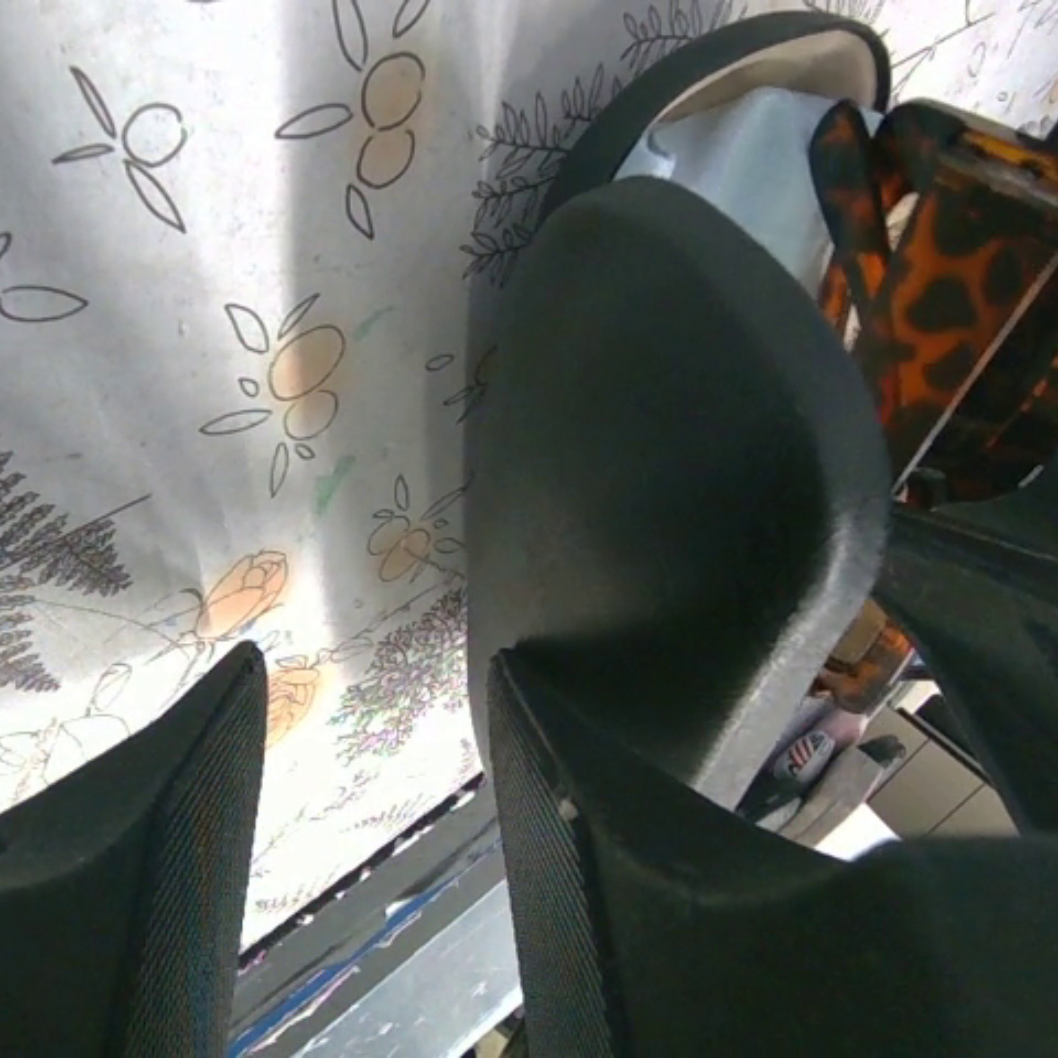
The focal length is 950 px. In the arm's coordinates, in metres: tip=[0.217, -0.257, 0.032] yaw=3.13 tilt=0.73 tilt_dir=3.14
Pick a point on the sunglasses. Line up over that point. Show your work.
Sunglasses: pixel (997, 285)
Where the gripper would land: (287, 570)
Error right in the image: about 0.078 m
Error up in the image: about 0.053 m
Image right, in the arm's axes = (cos(yaw), sin(yaw)) = (cos(3.13), sin(3.13)) = (-1.000, 0.012)
Image up, in the arm's axes = (-sin(yaw), cos(yaw)) = (-0.012, -1.000)
Move = error right * image right + error up * image up = 0.078 * (-1.000, 0.012) + 0.053 * (-0.012, -1.000) = (-0.079, -0.052) m
New position = tip + move = (0.217, -0.257) + (-0.079, -0.052) = (0.138, -0.309) m
Distance to move = sqrt((-0.079)^2 + (-0.052)^2) = 0.095 m
Lined up already (within 0.02 m)? 0.095 >= 0.02, so no
